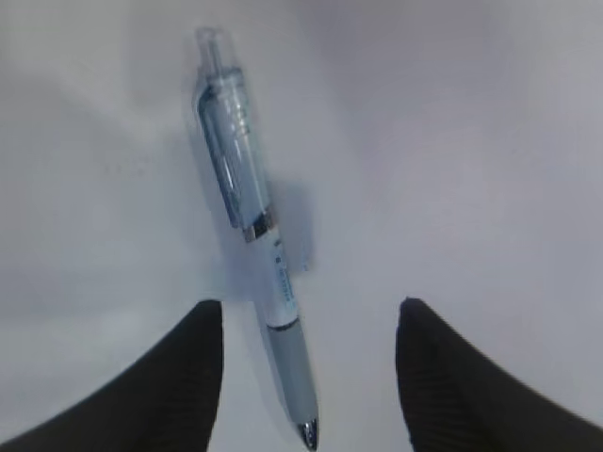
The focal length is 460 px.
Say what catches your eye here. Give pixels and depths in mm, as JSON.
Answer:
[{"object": "pen", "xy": [252, 201], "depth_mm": 142}]

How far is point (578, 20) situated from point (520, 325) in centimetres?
10.8

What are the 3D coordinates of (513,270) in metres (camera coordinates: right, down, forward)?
(0.077, 0.022, 0.170)

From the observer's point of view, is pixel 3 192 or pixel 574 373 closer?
pixel 3 192

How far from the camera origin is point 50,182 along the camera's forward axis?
0.14m

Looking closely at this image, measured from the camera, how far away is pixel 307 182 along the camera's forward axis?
152mm

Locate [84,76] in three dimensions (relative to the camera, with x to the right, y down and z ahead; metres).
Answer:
(-0.063, -0.039, 0.136)

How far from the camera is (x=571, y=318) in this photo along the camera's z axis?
17.8 centimetres

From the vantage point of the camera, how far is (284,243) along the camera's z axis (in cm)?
15.6

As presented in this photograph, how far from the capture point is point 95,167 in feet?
0.47

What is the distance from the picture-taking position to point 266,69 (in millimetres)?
141

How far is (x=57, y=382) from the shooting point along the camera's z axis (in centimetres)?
15.8

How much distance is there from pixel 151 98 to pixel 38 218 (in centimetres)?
5.1

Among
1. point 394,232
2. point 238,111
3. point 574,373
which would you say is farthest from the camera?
point 574,373

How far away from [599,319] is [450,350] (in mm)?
124

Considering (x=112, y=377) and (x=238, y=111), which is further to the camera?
(x=112, y=377)

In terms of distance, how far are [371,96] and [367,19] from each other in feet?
0.07

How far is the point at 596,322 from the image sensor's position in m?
0.18
